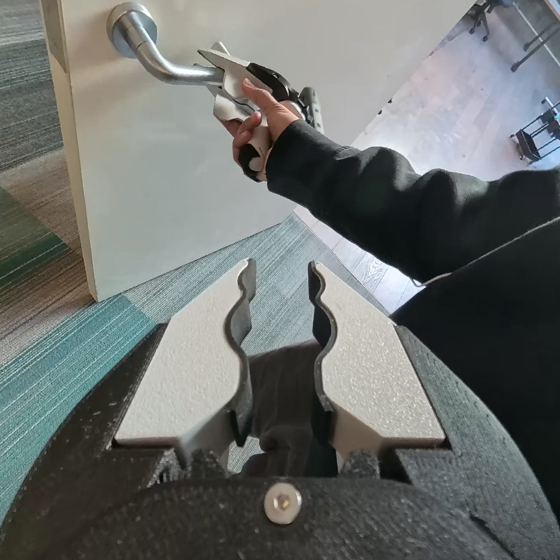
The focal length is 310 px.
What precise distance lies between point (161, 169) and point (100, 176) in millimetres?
115

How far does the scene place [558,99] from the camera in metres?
4.888

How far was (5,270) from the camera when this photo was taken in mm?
991

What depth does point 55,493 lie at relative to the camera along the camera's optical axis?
0.054 metres

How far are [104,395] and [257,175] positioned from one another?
36.0 cm

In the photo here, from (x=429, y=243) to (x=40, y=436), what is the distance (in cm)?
112.1

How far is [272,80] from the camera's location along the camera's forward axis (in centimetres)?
40.6

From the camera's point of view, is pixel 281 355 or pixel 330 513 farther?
pixel 281 355

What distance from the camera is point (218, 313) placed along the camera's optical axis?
0.099 m

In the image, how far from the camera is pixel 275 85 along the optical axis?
40.8cm

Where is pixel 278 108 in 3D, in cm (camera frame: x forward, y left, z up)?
(39.0, 0.1, 21.0)

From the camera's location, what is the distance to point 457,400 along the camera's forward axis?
2.73 inches

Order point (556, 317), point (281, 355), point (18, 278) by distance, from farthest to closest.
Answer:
point (18, 278)
point (281, 355)
point (556, 317)

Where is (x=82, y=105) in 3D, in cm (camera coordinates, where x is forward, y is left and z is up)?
(41.6, 25.5, 22.4)

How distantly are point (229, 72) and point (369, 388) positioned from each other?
1.482 feet

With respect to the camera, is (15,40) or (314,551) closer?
(314,551)

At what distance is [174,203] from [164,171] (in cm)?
13.7

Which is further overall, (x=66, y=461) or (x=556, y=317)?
(x=556, y=317)

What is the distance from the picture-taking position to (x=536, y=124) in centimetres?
384.5

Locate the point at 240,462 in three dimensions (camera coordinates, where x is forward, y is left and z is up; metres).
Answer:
(1.055, 0.136, -0.653)

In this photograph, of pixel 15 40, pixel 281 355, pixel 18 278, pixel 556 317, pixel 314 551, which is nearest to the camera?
pixel 314 551

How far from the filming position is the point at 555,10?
413.8cm

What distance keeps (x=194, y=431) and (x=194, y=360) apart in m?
0.021
